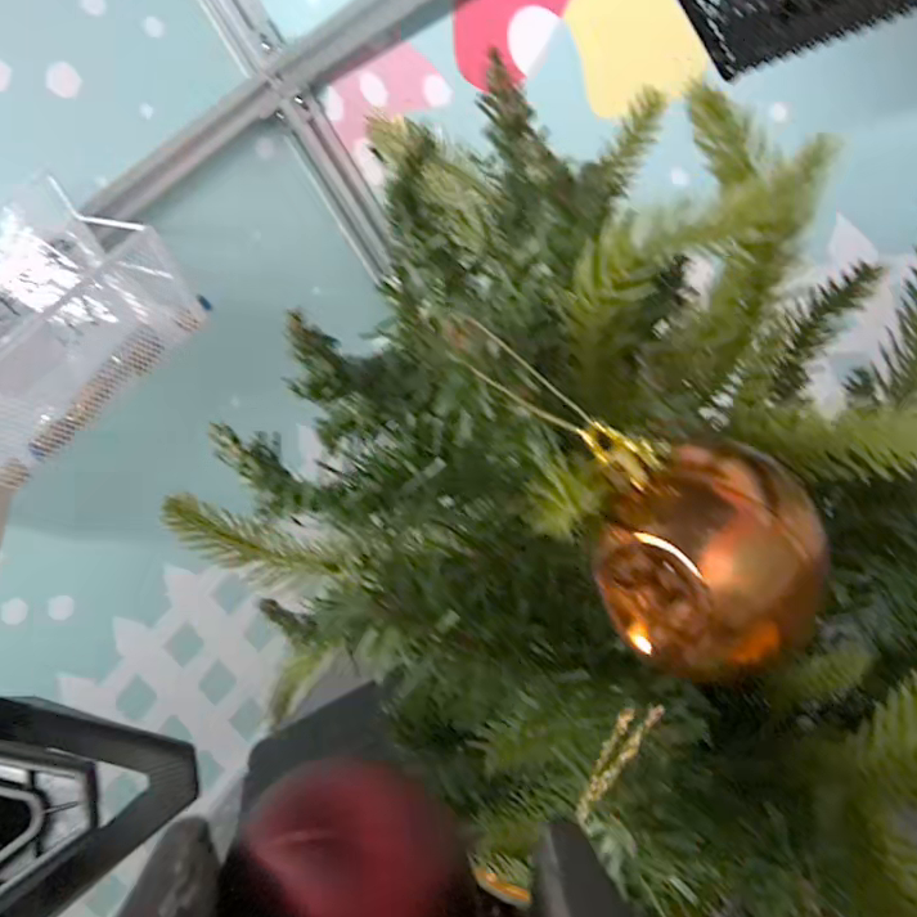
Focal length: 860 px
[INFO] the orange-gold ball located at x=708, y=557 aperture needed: 4.7 cm
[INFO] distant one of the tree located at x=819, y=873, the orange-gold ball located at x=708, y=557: The tree
